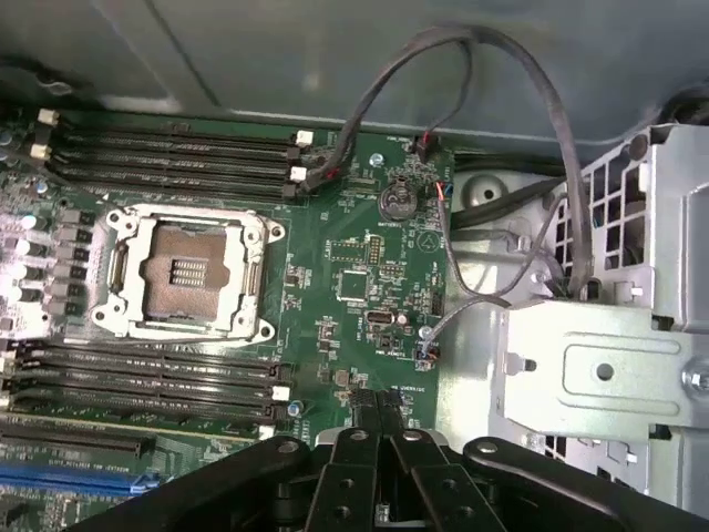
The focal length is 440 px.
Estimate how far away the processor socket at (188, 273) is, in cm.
24.5
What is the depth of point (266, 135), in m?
0.253
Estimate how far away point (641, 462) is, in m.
0.160
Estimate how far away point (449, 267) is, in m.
0.248
